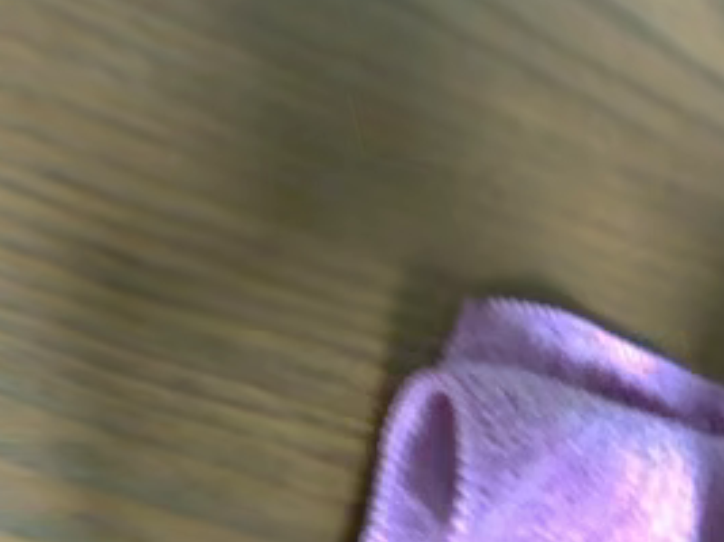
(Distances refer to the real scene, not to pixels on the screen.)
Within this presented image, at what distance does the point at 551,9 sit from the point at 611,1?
2.1 centimetres

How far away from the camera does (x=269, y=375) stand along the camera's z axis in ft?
0.626

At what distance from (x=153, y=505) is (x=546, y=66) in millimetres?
147

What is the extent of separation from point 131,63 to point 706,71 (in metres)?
0.163

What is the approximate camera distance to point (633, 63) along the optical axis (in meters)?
0.244

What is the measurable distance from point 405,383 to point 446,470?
0.89 inches

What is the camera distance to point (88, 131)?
0.601ft

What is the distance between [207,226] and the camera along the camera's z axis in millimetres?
190

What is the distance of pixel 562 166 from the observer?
0.230 meters

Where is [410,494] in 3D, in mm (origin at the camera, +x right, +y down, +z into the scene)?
(10, 49, 190)

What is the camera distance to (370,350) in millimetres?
201

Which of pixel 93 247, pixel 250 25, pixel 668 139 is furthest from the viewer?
pixel 668 139

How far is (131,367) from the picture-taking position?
0.588 ft

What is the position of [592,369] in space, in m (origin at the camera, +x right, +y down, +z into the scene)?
(0.057, 0.025, 0.218)

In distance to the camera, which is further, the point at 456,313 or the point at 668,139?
the point at 668,139

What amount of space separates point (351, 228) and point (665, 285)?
0.302ft

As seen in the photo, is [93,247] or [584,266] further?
[584,266]

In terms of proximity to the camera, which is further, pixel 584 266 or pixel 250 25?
pixel 584 266

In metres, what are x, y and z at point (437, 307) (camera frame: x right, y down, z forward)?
(0.018, 0.009, 0.209)

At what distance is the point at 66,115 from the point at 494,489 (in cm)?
12.0

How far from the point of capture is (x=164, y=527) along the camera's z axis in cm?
17.7

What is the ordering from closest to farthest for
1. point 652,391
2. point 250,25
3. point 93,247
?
point 93,247, point 250,25, point 652,391

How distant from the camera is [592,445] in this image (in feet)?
0.653
